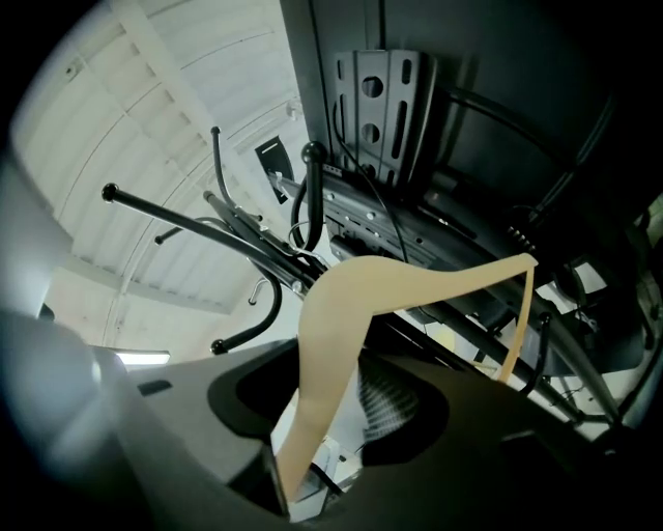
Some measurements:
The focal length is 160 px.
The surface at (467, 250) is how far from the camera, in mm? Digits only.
181
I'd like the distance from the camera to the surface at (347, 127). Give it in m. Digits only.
0.21
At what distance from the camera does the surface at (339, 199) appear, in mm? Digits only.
291
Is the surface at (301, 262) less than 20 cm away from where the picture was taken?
Yes.
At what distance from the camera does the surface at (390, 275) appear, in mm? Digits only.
108
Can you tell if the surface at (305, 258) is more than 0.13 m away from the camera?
Yes.
